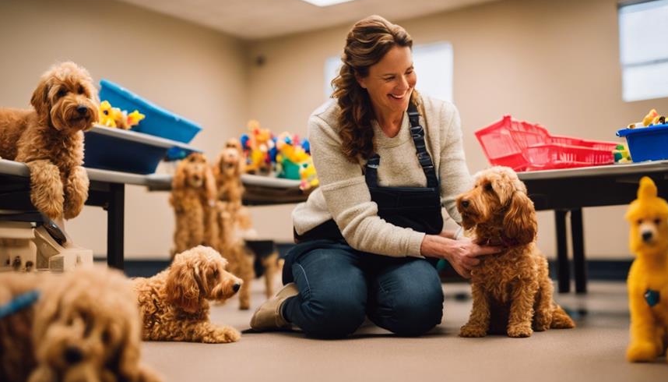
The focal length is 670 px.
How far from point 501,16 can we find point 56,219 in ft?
19.5

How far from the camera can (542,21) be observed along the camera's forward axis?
281 inches

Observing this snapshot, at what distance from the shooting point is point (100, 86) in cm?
379

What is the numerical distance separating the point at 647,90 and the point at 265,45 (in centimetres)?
481

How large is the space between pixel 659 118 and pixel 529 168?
601mm

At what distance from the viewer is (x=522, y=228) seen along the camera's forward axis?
7.68 ft

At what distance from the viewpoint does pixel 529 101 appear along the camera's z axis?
7.19 meters

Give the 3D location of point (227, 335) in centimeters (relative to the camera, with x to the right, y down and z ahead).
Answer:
(-39, 52, 244)

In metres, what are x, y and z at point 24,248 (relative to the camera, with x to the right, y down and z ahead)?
(-1.11, 0.21, 2.42)

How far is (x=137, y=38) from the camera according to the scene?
7644 mm

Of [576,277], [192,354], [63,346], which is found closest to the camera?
[63,346]

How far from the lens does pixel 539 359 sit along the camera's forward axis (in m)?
1.97

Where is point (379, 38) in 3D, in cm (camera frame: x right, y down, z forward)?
(17, -57, 253)

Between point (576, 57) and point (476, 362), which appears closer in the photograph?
point (476, 362)

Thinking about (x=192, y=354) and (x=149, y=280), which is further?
(x=149, y=280)

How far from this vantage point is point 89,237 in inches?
268

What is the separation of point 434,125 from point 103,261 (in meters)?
4.59

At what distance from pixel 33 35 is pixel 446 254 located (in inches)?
220

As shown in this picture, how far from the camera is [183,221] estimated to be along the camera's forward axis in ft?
14.6

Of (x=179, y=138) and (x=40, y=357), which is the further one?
(x=179, y=138)

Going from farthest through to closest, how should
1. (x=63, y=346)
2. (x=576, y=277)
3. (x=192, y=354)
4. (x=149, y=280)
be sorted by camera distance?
1. (x=576, y=277)
2. (x=149, y=280)
3. (x=192, y=354)
4. (x=63, y=346)

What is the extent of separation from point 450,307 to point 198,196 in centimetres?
177

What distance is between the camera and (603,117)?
22.1 feet
